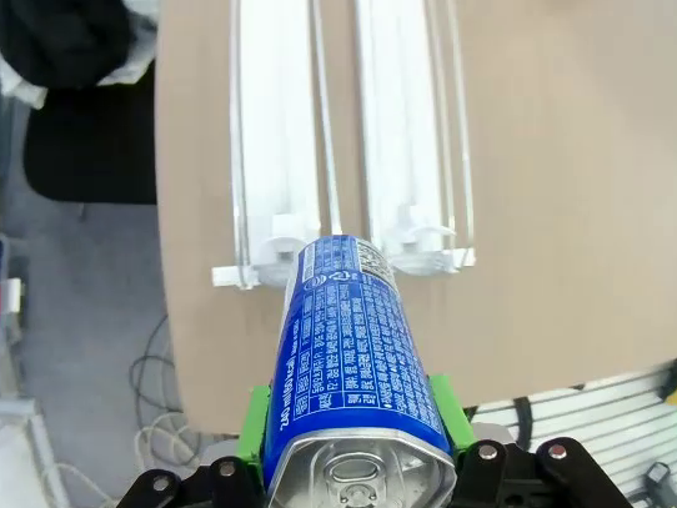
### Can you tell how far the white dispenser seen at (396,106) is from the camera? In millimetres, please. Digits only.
412

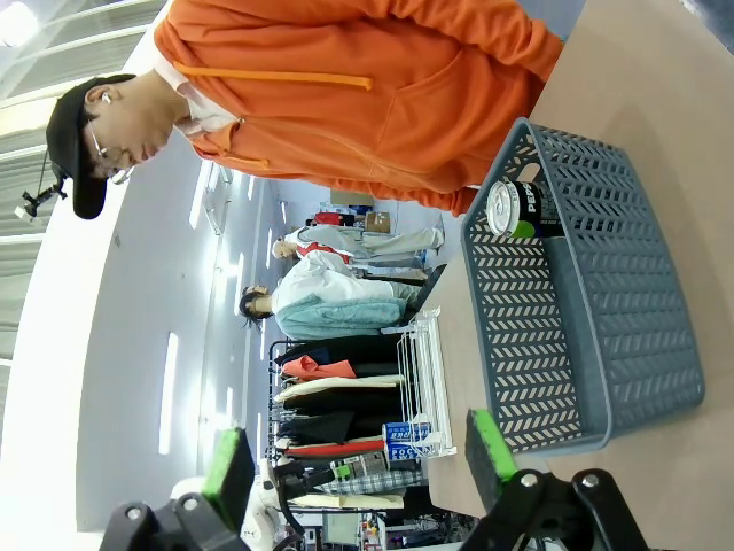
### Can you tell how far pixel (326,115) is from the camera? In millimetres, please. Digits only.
599

